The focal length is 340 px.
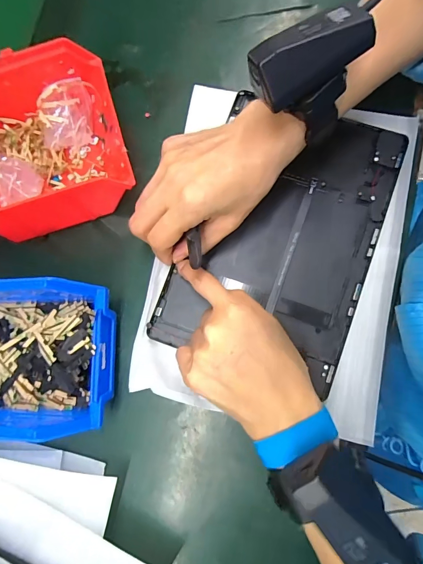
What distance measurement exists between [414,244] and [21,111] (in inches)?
14.23

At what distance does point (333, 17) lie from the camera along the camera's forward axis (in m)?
0.202

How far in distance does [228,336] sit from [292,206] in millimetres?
141

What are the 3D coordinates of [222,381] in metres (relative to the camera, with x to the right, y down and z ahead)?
(0.008, 0.066, 0.216)

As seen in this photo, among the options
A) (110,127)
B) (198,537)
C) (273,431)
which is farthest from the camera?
(110,127)

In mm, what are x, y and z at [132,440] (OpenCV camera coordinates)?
(-65, 133, 275)

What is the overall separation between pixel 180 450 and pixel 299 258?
187 millimetres

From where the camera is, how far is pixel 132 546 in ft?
0.777

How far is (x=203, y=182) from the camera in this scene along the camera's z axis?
0.749 ft

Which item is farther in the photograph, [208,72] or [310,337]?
[208,72]

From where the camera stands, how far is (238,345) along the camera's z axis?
21.5 centimetres

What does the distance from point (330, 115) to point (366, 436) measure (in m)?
0.235

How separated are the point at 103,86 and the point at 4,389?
0.259m

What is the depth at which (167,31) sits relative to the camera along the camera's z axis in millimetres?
342

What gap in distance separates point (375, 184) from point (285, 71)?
0.139 metres

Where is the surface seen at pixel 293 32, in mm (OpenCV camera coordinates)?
(48, -143, 203)

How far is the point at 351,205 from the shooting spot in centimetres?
29.3

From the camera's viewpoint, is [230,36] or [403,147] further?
[230,36]

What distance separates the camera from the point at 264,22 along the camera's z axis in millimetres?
335

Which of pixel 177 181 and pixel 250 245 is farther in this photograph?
pixel 250 245

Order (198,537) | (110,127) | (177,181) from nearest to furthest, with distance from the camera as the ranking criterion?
(177,181), (198,537), (110,127)

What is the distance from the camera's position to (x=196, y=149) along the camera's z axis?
0.792 ft

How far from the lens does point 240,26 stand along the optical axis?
33.7 cm
